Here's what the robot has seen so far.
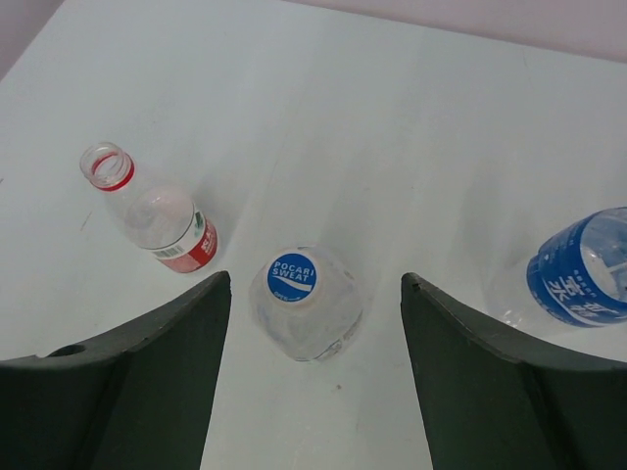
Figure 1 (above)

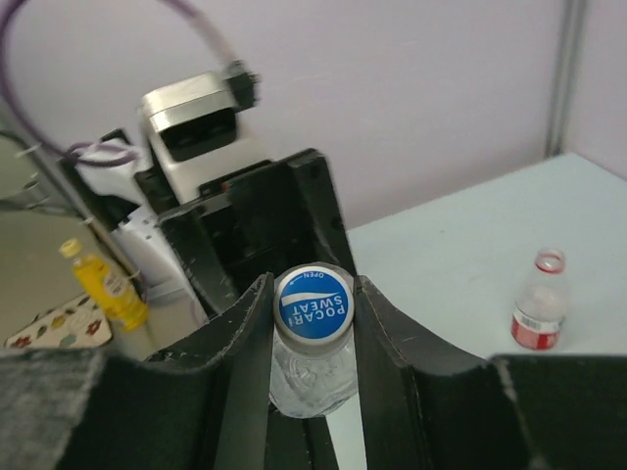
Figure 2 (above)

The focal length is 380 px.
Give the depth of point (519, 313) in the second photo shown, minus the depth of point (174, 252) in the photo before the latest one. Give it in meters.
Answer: 0.173 metres
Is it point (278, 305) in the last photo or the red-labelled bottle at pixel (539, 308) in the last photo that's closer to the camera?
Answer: Point (278, 305) in the last photo
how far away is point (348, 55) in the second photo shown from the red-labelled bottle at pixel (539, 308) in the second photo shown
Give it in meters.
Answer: 0.528 metres
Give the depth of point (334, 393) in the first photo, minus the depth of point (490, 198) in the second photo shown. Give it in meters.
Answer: -0.475 metres
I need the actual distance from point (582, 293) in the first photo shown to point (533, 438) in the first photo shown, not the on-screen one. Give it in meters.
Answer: 0.200 metres
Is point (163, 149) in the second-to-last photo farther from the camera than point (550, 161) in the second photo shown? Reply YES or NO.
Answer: NO
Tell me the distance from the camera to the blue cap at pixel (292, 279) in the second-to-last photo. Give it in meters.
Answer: 0.186 metres
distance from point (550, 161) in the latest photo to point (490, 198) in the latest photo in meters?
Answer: 0.187 metres
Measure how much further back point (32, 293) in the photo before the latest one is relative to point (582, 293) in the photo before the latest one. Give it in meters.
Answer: 0.189 metres
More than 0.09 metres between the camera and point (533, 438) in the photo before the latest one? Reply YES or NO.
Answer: NO
